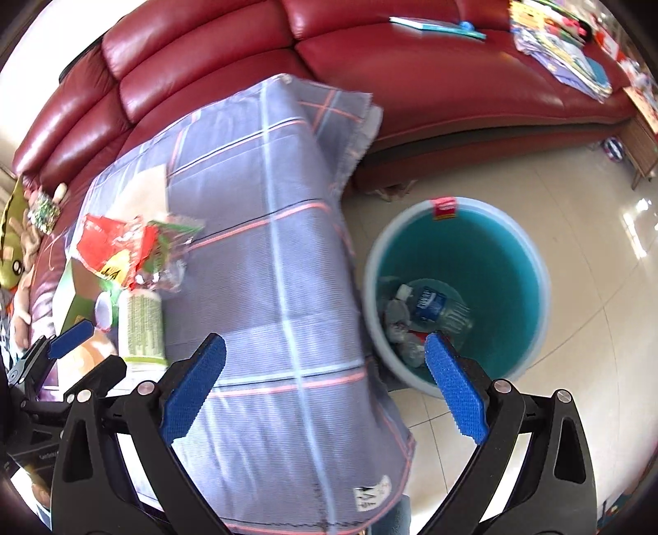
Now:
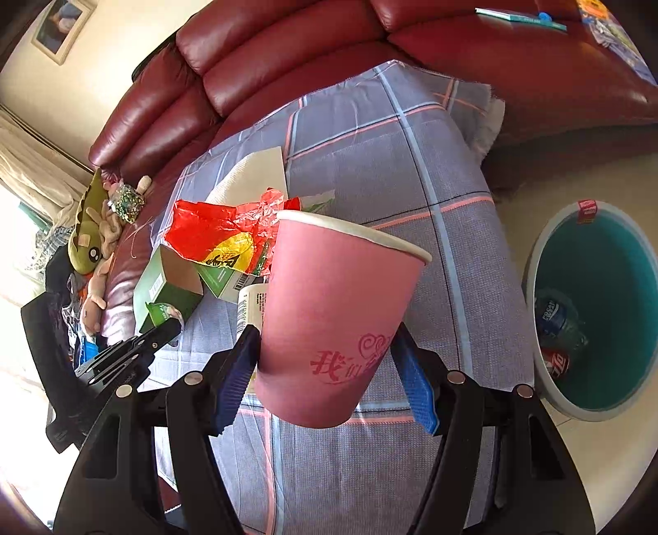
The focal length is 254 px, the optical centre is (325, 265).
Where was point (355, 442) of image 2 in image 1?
[218, 413]
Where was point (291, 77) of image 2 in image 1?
[197, 86]
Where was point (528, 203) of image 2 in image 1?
[419, 200]
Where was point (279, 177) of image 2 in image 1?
[160, 194]
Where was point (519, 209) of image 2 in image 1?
[409, 206]
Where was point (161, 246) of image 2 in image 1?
[72, 258]
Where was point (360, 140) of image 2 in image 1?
[227, 156]
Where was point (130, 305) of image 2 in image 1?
[51, 317]
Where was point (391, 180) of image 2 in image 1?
[242, 193]
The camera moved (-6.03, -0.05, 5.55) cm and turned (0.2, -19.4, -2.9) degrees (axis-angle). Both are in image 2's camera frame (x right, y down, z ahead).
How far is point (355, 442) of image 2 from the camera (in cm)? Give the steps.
Match in image 1: (218, 413)
Lens distortion: too large to triangulate
Estimated depth ≈ 15.8 cm
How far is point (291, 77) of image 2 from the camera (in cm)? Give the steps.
Match in image 1: (197, 86)
Lens distortion: too large to triangulate
Estimated depth ≈ 64.3 cm
